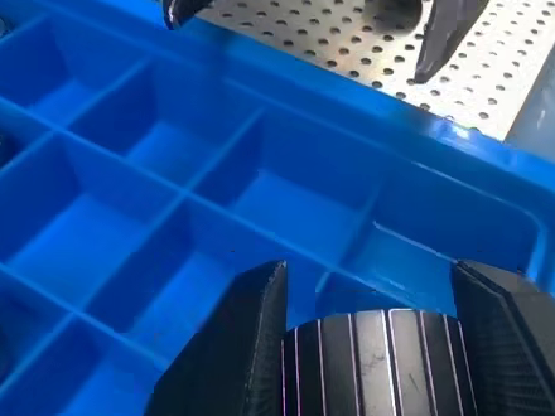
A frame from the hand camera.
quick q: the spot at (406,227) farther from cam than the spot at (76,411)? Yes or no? Yes.
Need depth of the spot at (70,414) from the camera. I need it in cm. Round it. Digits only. 16
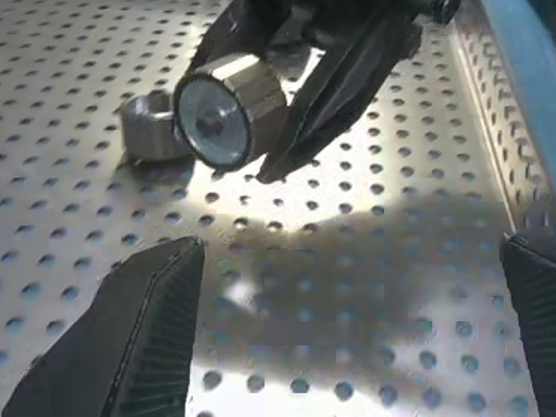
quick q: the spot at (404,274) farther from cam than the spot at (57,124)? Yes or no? No.
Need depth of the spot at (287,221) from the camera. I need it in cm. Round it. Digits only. 25
